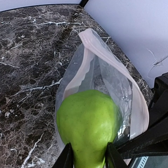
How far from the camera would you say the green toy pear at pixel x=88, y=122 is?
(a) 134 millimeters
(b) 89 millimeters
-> b
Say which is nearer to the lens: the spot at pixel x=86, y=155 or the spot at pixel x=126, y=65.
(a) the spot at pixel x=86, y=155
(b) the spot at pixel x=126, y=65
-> a
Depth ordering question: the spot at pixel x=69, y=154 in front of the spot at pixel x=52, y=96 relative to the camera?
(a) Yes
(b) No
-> a
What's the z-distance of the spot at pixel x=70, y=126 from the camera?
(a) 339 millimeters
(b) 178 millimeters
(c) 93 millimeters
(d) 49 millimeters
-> c
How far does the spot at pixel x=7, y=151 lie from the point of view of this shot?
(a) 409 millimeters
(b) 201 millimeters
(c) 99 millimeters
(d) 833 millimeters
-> b
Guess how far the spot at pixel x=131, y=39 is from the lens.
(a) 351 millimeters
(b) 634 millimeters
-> b
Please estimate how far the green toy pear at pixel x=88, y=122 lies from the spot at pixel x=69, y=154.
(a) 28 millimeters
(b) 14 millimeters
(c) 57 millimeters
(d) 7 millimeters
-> a
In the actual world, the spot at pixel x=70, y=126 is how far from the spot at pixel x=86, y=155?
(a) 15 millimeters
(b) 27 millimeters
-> b
